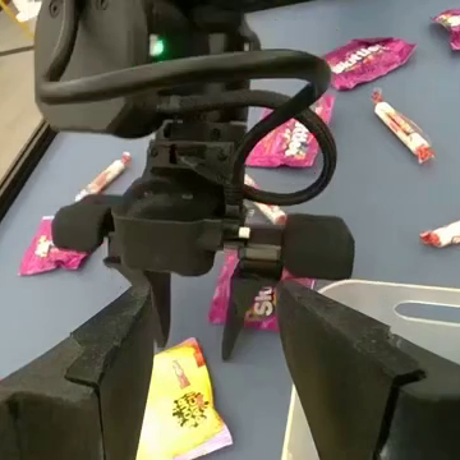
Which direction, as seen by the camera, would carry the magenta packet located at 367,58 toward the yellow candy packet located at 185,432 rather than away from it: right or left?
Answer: left
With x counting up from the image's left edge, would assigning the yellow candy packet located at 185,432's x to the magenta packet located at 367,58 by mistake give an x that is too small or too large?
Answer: too small
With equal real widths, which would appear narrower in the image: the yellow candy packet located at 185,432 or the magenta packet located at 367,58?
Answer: the magenta packet
